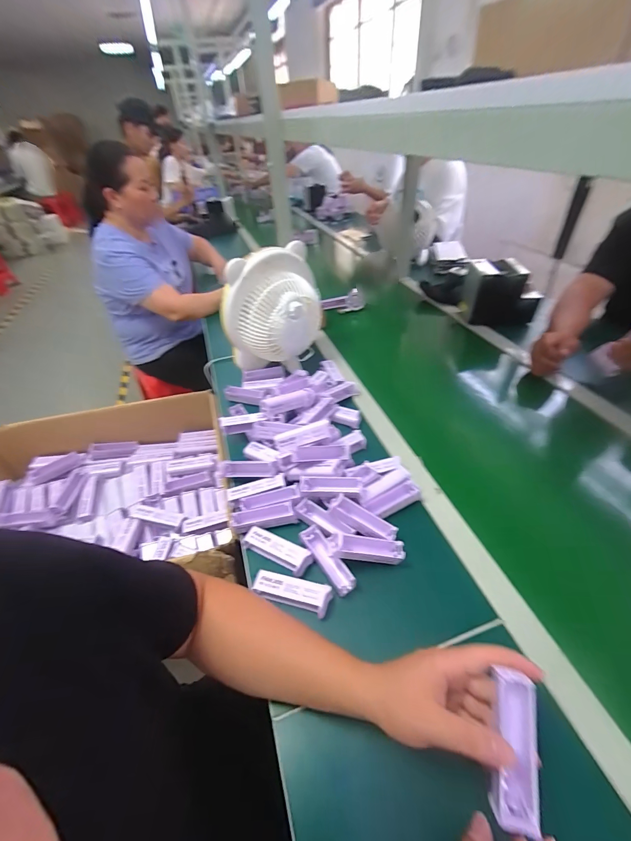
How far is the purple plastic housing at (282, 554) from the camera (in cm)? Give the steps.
Endpoints: (248, 531), (308, 567)
Actual size ~ 10.5 cm
Size in pixels = sqrt((308 - 248)**2 + (567 - 531)**2) = 70 px
Focal length ~ 340 px
Distance from the camera = focal length * actual size / size in pixels = 340 * 10.5 / 70 = 51.0 cm
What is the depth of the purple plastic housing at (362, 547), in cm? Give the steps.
Endpoints: (329, 544), (405, 553)
Actual size ~ 10.8 cm
Size in pixels = sqrt((405 - 329)**2 + (553 - 544)**2) = 77 px
Distance from the camera = focal length * actual size / size in pixels = 340 * 10.8 / 77 = 47.7 cm
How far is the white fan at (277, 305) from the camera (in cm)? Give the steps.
Endpoints: (291, 241), (291, 370)
Actual size ~ 30.0 cm
Size in pixels = 370 - 241 = 129 px
Distance from the camera = focal length * actual size / size in pixels = 340 * 30.0 / 129 = 79.1 cm
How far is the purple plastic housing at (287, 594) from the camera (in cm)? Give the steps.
Endpoints: (255, 576), (329, 603)
Actual size ~ 10.7 cm
Size in pixels = sqrt((329 - 255)**2 + (603 - 576)**2) = 79 px
Distance from the camera = focal length * actual size / size in pixels = 340 * 10.7 / 79 = 46.1 cm
